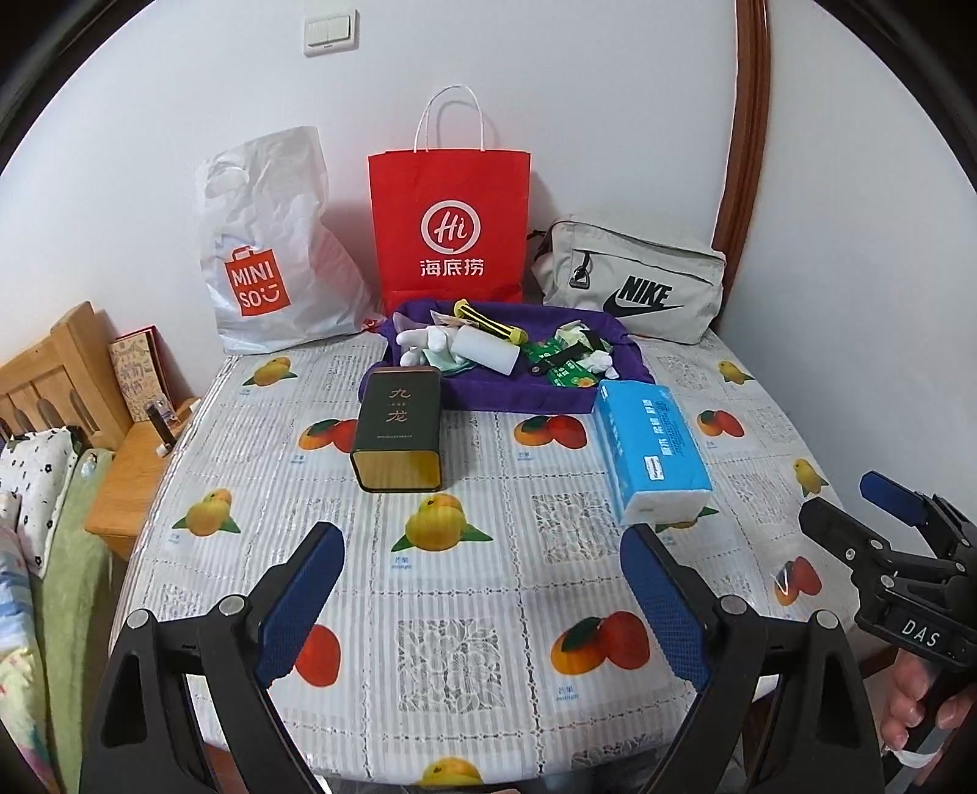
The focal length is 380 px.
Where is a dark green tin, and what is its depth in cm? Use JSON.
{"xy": [400, 437], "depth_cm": 32.0}
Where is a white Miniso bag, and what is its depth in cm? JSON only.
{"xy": [269, 257], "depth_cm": 39.0}
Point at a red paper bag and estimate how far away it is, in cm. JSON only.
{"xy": [449, 226], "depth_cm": 48.7}
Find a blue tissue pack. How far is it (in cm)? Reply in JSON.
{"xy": [654, 449], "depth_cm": 32.6}
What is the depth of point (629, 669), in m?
0.232
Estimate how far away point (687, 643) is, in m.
0.065
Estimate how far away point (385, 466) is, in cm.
32.7
